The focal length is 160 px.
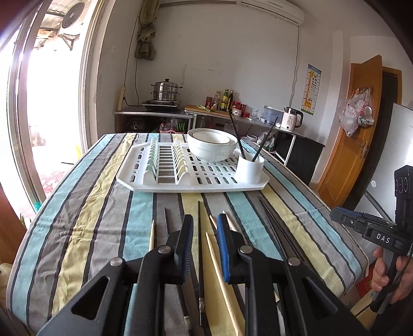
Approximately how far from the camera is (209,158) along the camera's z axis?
453 mm

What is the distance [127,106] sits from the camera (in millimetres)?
1388

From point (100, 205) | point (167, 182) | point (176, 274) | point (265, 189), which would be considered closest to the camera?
point (176, 274)

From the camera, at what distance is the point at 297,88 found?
1500 mm

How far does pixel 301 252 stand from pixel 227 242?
0.818 ft

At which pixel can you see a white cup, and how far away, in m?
(250, 168), 0.377 m

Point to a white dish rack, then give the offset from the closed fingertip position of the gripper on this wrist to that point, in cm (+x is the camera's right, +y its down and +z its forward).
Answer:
(193, 187), offset (-2.2, -1.3, 21.8)

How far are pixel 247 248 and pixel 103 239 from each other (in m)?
0.227

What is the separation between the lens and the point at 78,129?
0.940 meters

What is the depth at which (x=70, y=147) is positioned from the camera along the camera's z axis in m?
1.048

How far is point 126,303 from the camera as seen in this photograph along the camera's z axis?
0.047 meters

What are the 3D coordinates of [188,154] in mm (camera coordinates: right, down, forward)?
(-50, -74, 511)

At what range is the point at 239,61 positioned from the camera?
4.584 feet

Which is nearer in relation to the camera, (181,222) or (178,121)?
(181,222)

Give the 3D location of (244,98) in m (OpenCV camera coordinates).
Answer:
(0.454, -0.900, 1.606)

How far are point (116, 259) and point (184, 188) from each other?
0.266 meters

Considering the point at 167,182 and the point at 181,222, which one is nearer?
the point at 181,222

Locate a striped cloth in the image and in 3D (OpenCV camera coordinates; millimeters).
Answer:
(90, 206), at (-222, 58, 250)

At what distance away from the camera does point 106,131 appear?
3.781 ft

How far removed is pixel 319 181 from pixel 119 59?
284.9cm

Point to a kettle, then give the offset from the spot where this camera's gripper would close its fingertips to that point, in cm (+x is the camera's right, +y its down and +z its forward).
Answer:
(292,119), offset (84.6, -59.6, 115.5)
